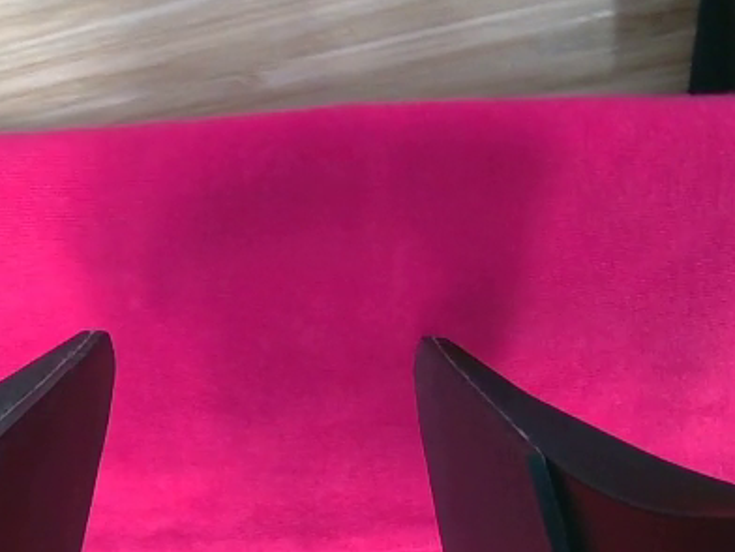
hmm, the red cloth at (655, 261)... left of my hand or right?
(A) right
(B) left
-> A
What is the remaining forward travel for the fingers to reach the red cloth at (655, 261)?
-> 0.3 in
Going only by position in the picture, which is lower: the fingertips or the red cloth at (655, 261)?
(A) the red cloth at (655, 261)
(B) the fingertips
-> B
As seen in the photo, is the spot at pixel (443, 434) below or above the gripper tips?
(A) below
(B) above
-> A
